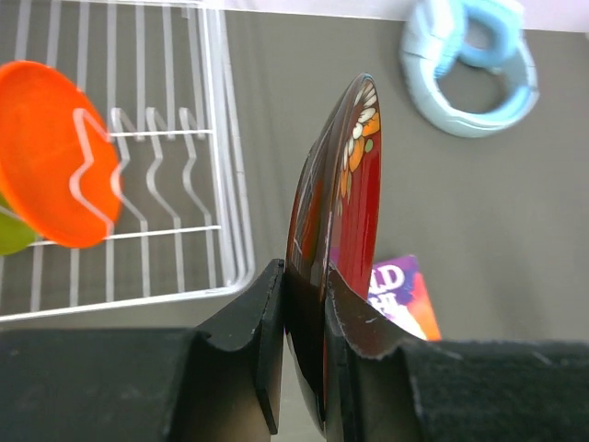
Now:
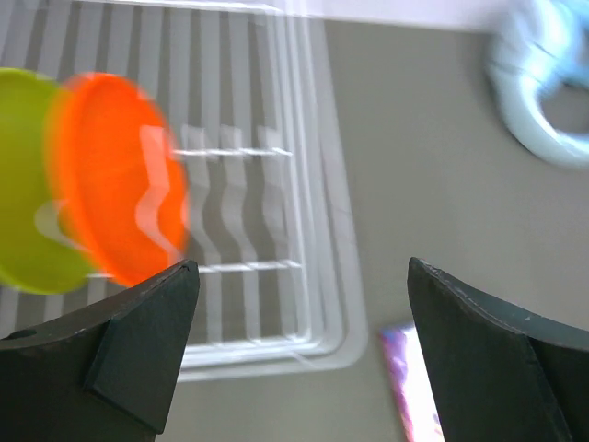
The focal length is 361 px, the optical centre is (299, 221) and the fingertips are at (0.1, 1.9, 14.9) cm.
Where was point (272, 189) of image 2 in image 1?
[196, 162]
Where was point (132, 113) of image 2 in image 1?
[50, 97]
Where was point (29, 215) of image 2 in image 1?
out of view
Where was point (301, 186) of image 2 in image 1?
[222, 159]
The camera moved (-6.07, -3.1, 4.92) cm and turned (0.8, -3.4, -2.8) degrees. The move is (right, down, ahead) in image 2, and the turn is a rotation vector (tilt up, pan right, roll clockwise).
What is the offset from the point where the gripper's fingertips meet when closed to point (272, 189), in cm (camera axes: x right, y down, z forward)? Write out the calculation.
Same point in image 1: (196, 162)
Lens distortion: small
With the camera's turn undone = (196, 162) rotated by (-0.8, 3.4, 2.8) degrees = (222, 164)
Shift in x = 222 - 272 = -50 px
Pixels from centre = 222 - 299 = -77 px
Depth = (focal length · move right - pixels from centre · move ahead) / shift = (361 · (-6.07) - (-77) · 4.92) / (-50) = (-2191.27 - (-378.84)) / (-50) = -1812.43 / (-50) = 36.2 cm
Right of the camera = (x - centre x) · depth / focal length = (272 - 299) · 36.2 / 361 = -2.7 cm
Down from the camera = (y - centre y) · depth / focal length = (189 - 221) · 36.2 / 361 = -3.2 cm
From the fingertips = (right, down, depth) - fingertips = (-2.7, -3.2, 36.2) - (0.1, 1.9, 14.9) = (-2.8, -5.1, 21.3) cm
If I closed now, would that point be between the fingertips? no
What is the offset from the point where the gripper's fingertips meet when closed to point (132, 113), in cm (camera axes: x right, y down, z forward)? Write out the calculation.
Same point in image 1: (50, 97)
Lens distortion: small
With the camera's turn undone = (50, 97) rotated by (-0.8, 3.4, 2.8) degrees = (87, 96)
Shift in x = 87 - 132 = -45 px
Pixels from centre = 87 - 299 = -212 px
Depth = (focal length · move right - pixels from centre · move ahead) / shift = (361 · (-6.07) - (-212) · 4.92) / (-45) = (-2191.27 - (-1043.04)) / (-45) = -1148.23 / (-45) = 25.5 cm
Right of the camera ≈ -12.0 cm
Down from the camera ≈ -7.7 cm
From the fingertips = (right, down, depth) - fingertips = (-12.0, -7.7, 25.5) - (0.1, 1.9, 14.9) = (-12.1, -9.6, 10.6) cm
If I closed now, would that point be between the fingertips? no
